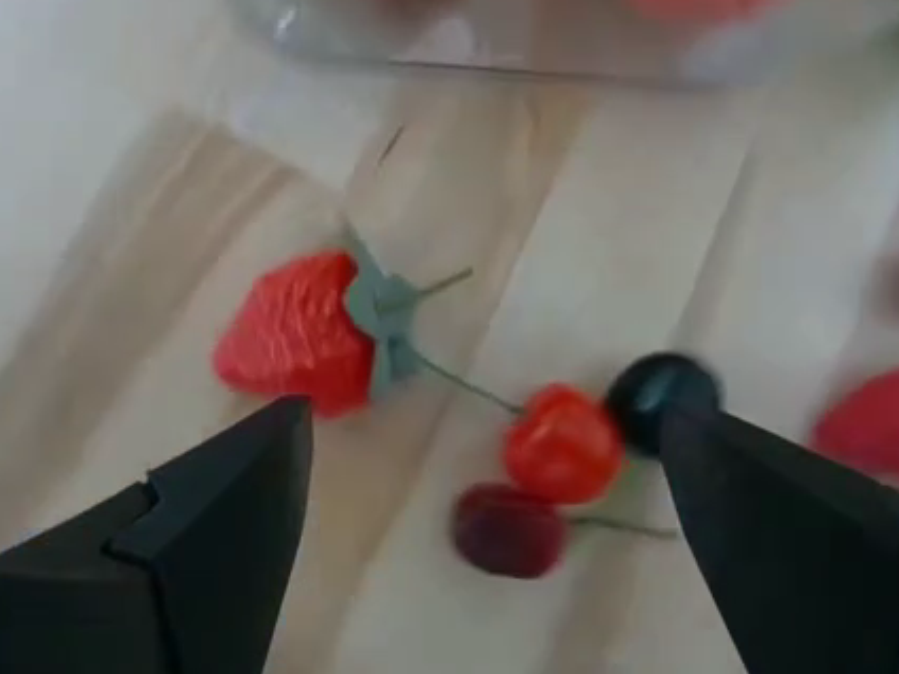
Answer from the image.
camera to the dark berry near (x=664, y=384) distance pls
15 cm.
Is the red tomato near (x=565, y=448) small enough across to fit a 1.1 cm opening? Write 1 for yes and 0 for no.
0
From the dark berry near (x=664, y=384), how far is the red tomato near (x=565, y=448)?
3 cm.
